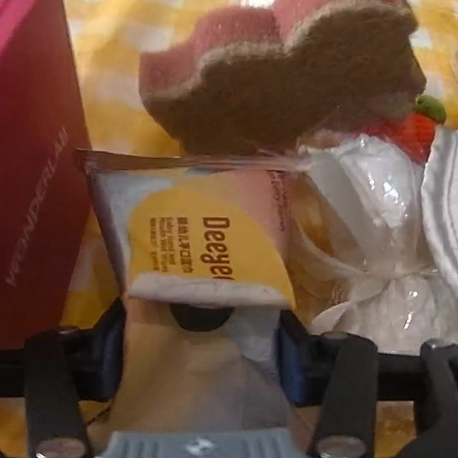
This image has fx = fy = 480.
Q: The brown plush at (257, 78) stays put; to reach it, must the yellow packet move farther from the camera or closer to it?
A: Farther.
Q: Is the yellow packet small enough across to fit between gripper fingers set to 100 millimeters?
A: Yes.
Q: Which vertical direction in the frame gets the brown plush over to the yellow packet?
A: Down.
